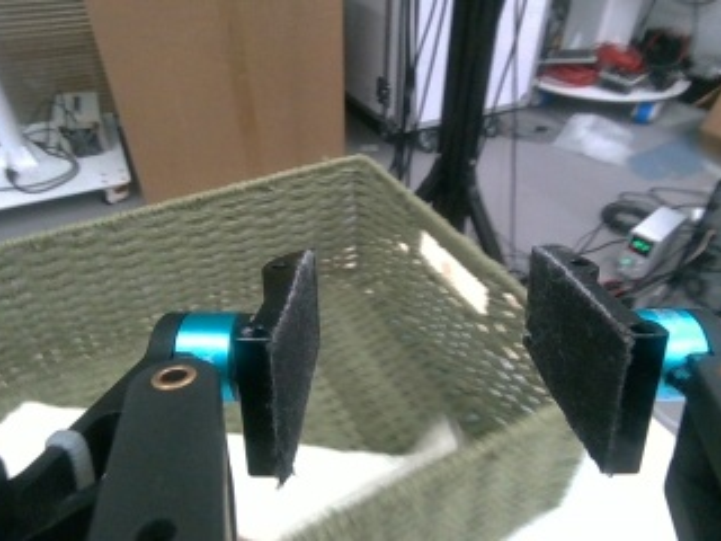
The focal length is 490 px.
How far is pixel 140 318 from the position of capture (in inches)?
14.80

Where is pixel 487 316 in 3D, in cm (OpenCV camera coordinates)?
(7.9, 2.9, 30.0)

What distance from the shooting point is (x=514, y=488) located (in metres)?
0.24

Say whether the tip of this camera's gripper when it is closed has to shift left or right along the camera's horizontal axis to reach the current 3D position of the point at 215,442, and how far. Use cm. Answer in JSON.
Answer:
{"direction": "left", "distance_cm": 2.9}

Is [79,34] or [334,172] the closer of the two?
[334,172]

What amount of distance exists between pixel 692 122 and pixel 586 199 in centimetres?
106.8

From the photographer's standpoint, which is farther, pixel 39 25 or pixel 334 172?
pixel 39 25

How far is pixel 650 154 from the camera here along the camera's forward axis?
2.14 metres

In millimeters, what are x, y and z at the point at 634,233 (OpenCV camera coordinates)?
(798, -108, 1399)

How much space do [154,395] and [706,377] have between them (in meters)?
0.07

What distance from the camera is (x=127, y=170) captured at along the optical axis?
5.909 feet

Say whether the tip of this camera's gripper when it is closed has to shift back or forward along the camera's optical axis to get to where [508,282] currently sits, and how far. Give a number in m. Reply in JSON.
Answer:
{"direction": "forward", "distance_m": 0.161}

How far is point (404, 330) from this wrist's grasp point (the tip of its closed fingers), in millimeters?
287

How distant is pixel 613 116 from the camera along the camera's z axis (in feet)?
7.88

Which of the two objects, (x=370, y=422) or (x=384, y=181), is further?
(x=384, y=181)

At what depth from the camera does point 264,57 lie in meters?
1.61

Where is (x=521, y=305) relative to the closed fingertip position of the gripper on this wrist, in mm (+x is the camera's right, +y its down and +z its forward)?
(77, 11, 154)

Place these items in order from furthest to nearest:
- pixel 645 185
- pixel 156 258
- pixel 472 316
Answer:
pixel 645 185
pixel 156 258
pixel 472 316

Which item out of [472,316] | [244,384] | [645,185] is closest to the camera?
[244,384]

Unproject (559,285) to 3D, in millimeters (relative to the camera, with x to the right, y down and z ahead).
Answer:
(38, 3, 91)

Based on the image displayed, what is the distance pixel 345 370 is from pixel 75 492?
1.011ft

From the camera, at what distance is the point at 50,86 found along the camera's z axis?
2.15 m

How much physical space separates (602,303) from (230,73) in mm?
1704

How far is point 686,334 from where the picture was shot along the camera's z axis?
74 mm

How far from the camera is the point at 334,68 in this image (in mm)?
1742

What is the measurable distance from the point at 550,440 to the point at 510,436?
0.114 ft

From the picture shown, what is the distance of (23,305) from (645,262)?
1485 mm
